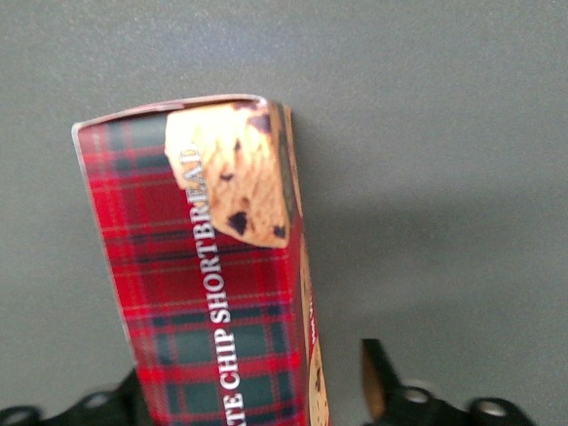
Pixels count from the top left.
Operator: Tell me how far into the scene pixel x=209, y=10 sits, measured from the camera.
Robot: 15.0 cm.
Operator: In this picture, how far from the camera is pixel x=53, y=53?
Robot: 15.4 cm.
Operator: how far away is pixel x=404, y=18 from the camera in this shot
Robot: 15.0 cm.
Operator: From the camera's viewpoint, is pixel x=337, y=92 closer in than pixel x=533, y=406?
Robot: Yep.
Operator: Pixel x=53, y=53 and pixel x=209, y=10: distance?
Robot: 6.5 cm.
